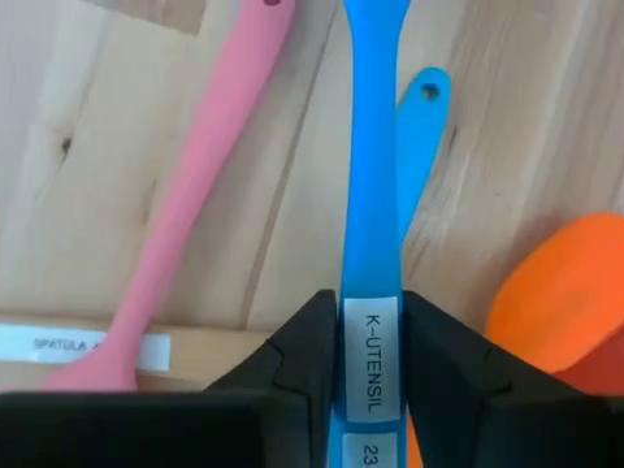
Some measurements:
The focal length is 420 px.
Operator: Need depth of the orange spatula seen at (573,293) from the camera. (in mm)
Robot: 137
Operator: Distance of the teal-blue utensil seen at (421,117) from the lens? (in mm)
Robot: 146
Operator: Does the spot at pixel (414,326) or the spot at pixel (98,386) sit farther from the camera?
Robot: spot at pixel (98,386)
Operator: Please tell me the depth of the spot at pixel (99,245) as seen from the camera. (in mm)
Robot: 152
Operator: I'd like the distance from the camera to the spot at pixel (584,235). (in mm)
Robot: 137
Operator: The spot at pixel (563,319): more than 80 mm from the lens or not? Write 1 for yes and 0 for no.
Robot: 1
